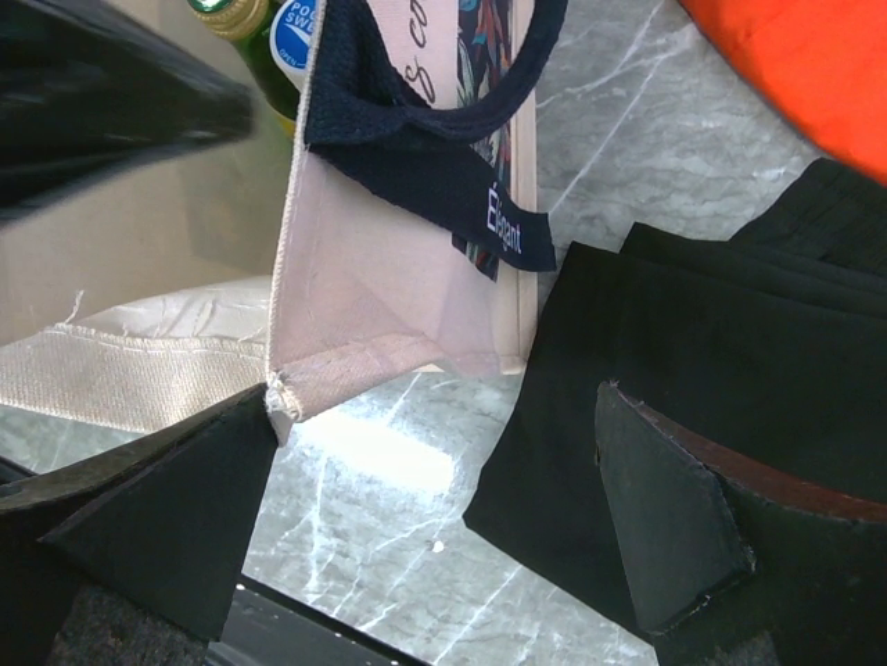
The black cloth at [753, 343] is out of line with the gripper, and to fix that it must be moved in the image to the left.
Going from the black cloth at [753, 343] to the canvas bag at [374, 301] in camera left/right, up/down and forward/back terms: 17.9 centimetres left, 1.5 centimetres up and 13.6 centimetres back.
